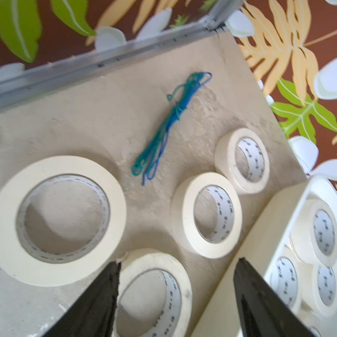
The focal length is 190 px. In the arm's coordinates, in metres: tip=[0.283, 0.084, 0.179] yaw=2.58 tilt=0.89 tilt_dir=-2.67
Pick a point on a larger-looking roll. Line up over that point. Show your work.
Larger-looking roll: at (1, 216)
Where the gripper would land: (114, 244)
Error right in the image ≈ -0.097 m
Error up in the image ≈ 0.027 m
Image right, in the arm's axes = (cos(yaw), sin(yaw)) = (cos(2.58), sin(2.58)) = (-0.846, 0.533)
Image up, in the arm's axes = (-sin(yaw), cos(yaw)) = (-0.533, -0.846)
Move = error right × image right + error up × image up = -0.097 × (-0.846, 0.533) + 0.027 × (-0.533, -0.846) = (0.068, -0.075) m
Goal = tip + move = (0.283, 0.084) + (0.068, -0.075) = (0.351, 0.009) m
Length of the move = √(0.068² + (-0.075)²) = 0.101 m
Already lined up (within 0.02 m)? 0.101 ≥ 0.02, so no
